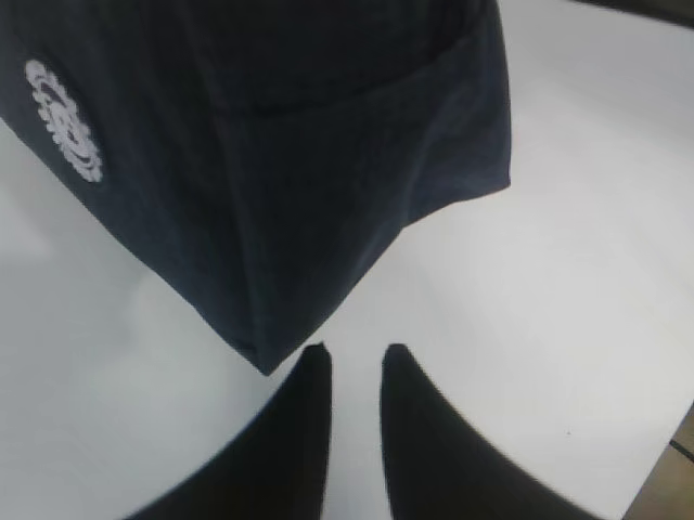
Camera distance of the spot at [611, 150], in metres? 0.341
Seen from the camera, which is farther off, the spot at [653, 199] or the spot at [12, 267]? spot at [653, 199]
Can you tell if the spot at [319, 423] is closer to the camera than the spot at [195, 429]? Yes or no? yes
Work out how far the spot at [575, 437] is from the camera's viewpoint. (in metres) 0.272
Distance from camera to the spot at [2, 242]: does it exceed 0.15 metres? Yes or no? yes
